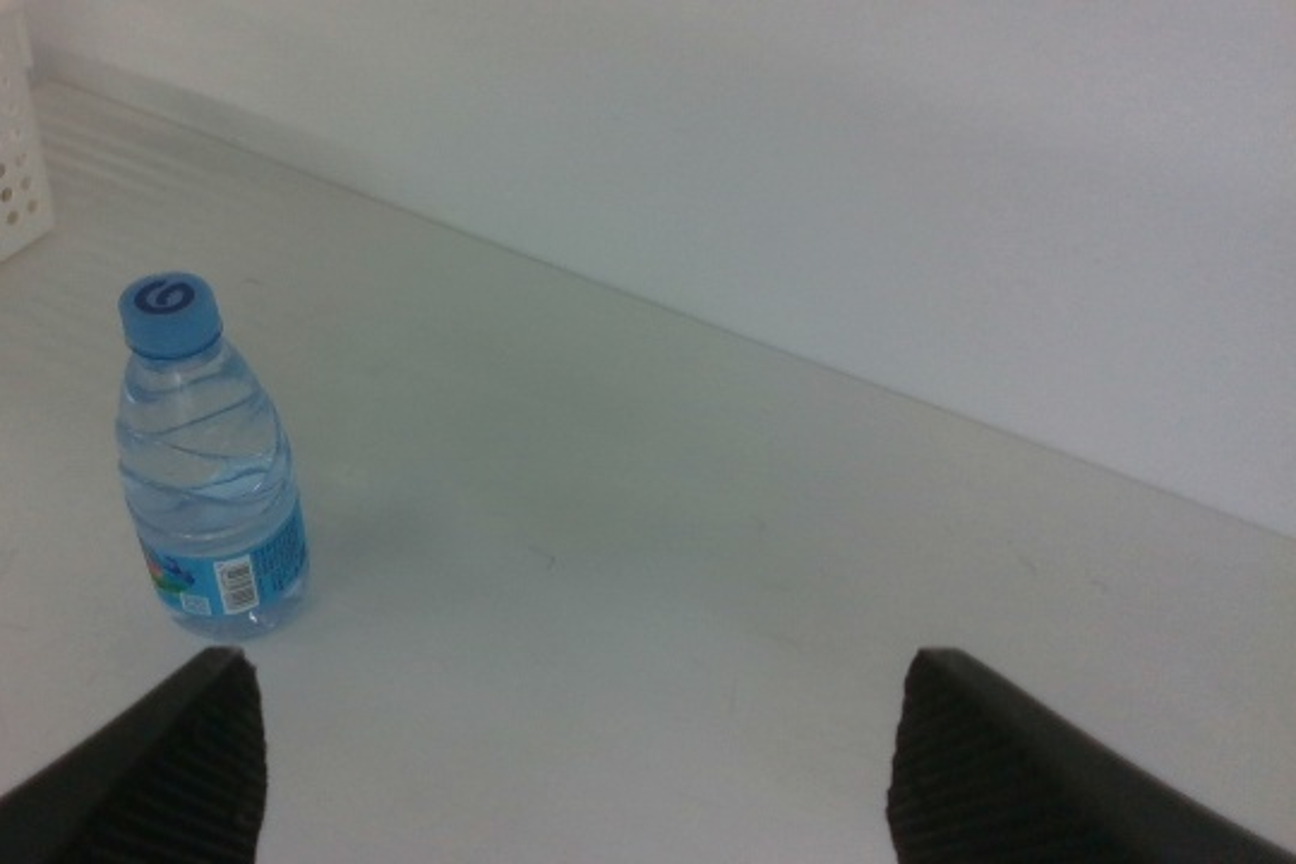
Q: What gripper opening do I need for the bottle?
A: 0.061 m.
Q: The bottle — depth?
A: 0.396 m.
